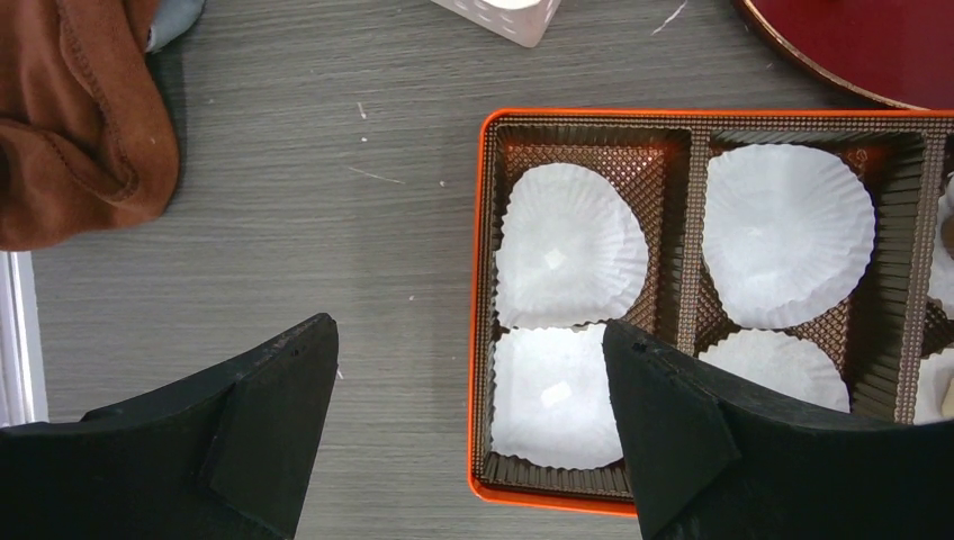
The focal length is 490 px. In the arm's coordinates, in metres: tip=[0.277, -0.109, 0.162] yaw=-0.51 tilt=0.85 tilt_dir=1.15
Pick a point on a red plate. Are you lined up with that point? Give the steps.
Red plate: pixel (875, 44)
Spot straight below the gripper: (492, 302)
Gap right in the picture: about 0.204 m
Gap up in the picture: about 0.138 m
Picture right, in the arm's axes = (cos(yaw), sin(yaw)) = (cos(-0.51), sin(-0.51)) = (0.873, -0.488)
Picture up, in the arm's axes = (-sin(yaw), cos(yaw)) = (0.488, 0.873)
Move = gap right * picture right + gap up * picture up = 0.204 * (0.873, -0.488) + 0.138 * (0.488, 0.873) = (0.245, 0.021) m
Target = tip + move = (0.277, -0.109) + (0.245, 0.021) = (0.522, -0.088) m
Length of the move = sqrt(0.245^2 + 0.021^2) = 0.246 m
Lined up (within 0.02 m)? 0.246 >= 0.02, so no
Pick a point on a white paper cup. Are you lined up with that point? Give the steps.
White paper cup: pixel (574, 252)
Spot straight below the gripper: (492, 302)
Gap right in the picture: about 0.045 m
Gap up in the picture: about 0.026 m
Picture right, in the arm's axes = (cos(yaw), sin(yaw)) = (cos(-0.51), sin(-0.51)) = (0.873, -0.488)
Picture up, in the arm's axes = (-sin(yaw), cos(yaw)) = (0.488, 0.873)
Move = gap right * picture right + gap up * picture up = 0.045 * (0.873, -0.488) + 0.026 * (0.488, 0.873) = (0.052, 0.001) m
Target = tip + move = (0.277, -0.109) + (0.052, 0.001) = (0.329, -0.108) m
Length of the move = sqrt(0.052^2 + 0.001^2) = 0.052 m
Lined up (within 0.02 m)? 0.052 >= 0.02, so no
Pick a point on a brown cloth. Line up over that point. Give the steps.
Brown cloth: pixel (88, 137)
Spot straight below the gripper: (492, 302)
Gap right in the picture: about -0.256 m
Gap up in the picture: about 0.097 m
Picture right, in the arm's axes = (cos(yaw), sin(yaw)) = (cos(-0.51), sin(-0.51)) = (0.873, -0.488)
Picture up, in the arm's axes = (-sin(yaw), cos(yaw)) = (0.488, 0.873)
Move = gap right * picture right + gap up * picture up = -0.256 * (0.873, -0.488) + 0.097 * (0.488, 0.873) = (-0.176, 0.210) m
Target = tip + move = (0.277, -0.109) + (-0.176, 0.210) = (0.101, 0.101) m
Length of the move = sqrt((-0.176)^2 + 0.210^2) = 0.274 m
Already lined up (within 0.02 m)? 0.274 >= 0.02, so no
